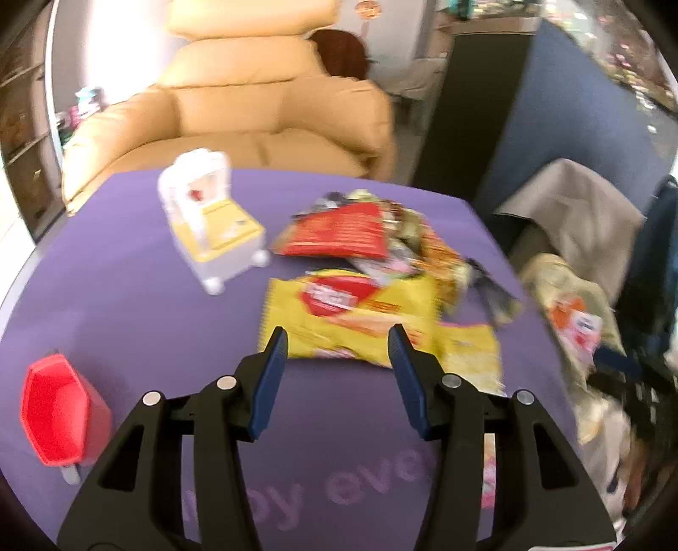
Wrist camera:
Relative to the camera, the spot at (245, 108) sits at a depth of 63 centimeters.
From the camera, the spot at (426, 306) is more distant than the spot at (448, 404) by 11 centimeters.
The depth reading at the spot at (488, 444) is 12 centimeters.
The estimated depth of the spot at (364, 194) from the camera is 25 centimeters.
